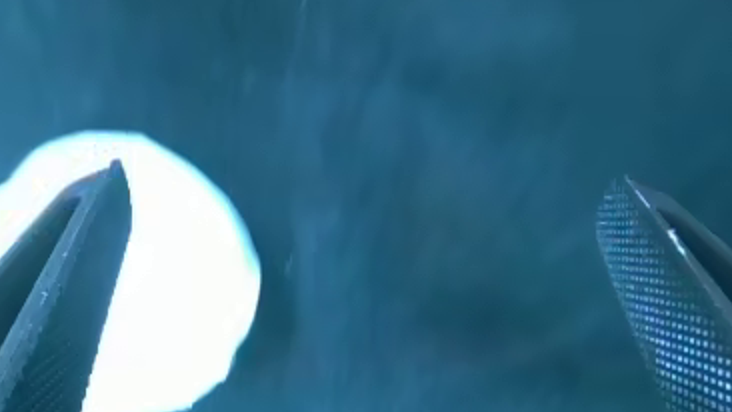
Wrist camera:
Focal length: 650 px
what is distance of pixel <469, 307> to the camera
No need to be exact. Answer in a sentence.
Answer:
Along the camera's viewing axis, pixel <469, 307> is 10in out.
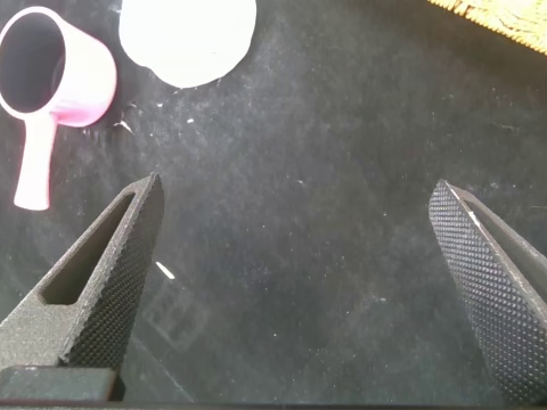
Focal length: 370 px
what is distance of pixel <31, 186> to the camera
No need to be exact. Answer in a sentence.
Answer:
Along the camera's viewing axis, pixel <31, 186> is 11in out.
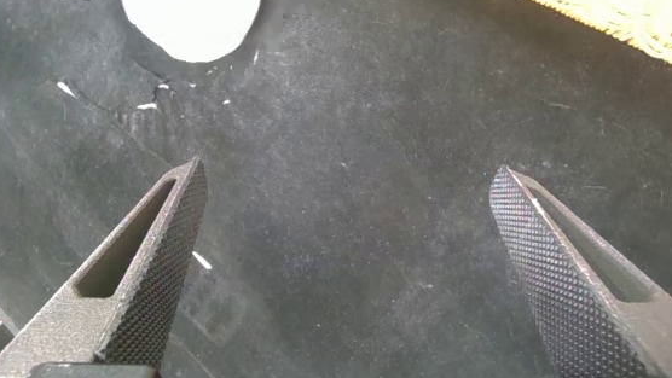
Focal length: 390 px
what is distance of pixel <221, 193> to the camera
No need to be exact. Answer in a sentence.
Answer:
Along the camera's viewing axis, pixel <221, 193> is 12in out.
